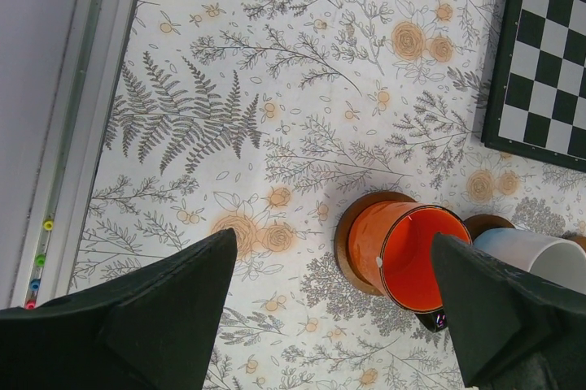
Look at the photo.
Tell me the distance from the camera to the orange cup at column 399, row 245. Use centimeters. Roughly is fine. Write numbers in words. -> Thirty-six centimetres.
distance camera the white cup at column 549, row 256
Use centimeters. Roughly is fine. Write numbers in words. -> Thirty-five centimetres.
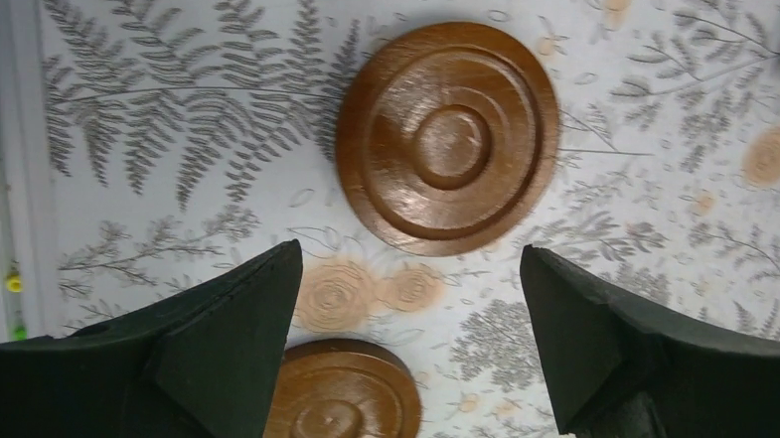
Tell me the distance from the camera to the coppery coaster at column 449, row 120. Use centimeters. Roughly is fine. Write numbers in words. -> Twenty centimetres.
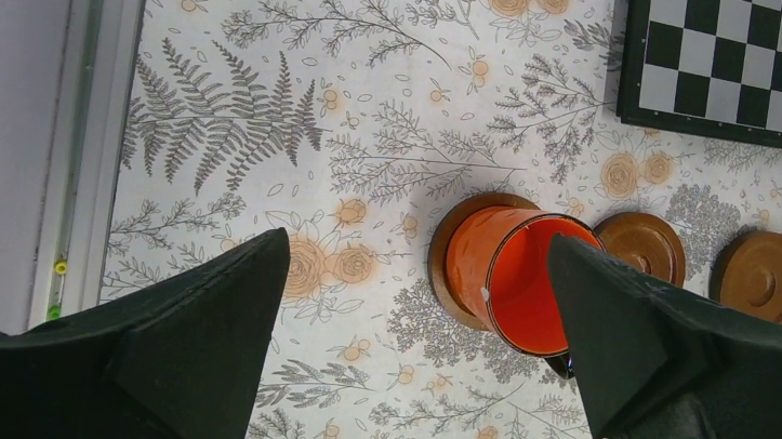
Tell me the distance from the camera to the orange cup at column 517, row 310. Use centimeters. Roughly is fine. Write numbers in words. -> Thirty-five centimetres.
